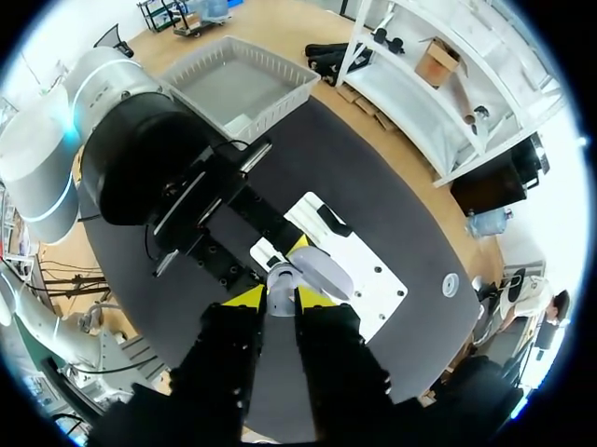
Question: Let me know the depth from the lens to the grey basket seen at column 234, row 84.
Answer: 0.413 m

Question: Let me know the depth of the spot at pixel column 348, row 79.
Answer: 1.209 m

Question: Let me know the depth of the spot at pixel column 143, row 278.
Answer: 0.312 m

